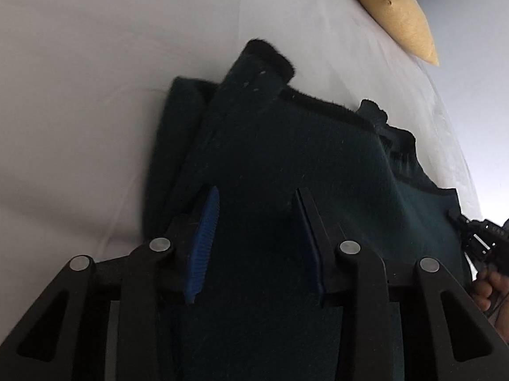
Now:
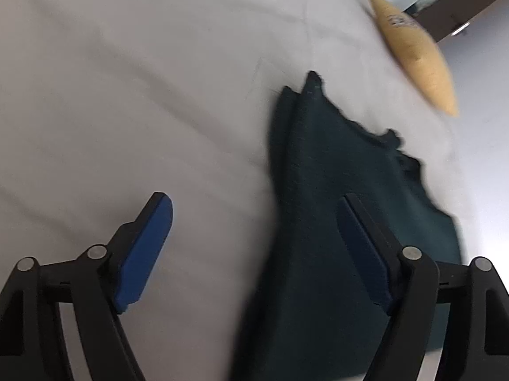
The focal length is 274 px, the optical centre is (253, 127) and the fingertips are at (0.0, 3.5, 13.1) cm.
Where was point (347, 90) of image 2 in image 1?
[302, 51]
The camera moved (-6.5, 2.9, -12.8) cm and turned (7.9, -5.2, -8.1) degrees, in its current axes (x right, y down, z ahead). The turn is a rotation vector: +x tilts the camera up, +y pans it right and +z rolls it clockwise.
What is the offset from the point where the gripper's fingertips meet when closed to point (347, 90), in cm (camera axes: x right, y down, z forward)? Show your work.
In image 1: (302, 51)
Lens distortion: too large to triangulate
Depth by eye ~ 34.9 cm
Right of the camera ~ 12.6 cm
Down from the camera ~ -5.1 cm
From the fingertips = (right, down, depth) - fingertips = (12.6, -5.1, 34.9) - (0.0, 3.5, 13.1) = (12.6, -8.6, 21.8) cm
Between the fingers? no
